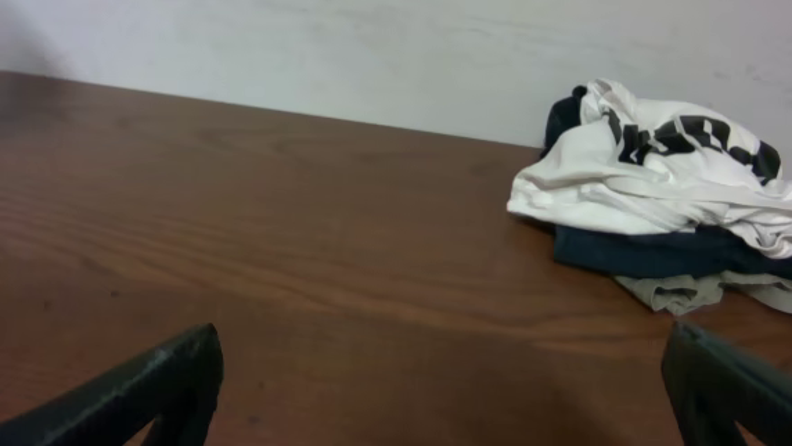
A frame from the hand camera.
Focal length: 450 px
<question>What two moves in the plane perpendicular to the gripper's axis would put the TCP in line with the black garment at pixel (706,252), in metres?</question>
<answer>right: 0.21 m, then down: 0.12 m</answer>
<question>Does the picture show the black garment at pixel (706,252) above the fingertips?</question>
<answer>yes</answer>
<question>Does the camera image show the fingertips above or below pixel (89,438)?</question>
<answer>above</answer>
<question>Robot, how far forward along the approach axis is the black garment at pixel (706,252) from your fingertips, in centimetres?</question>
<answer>about 24 cm</answer>
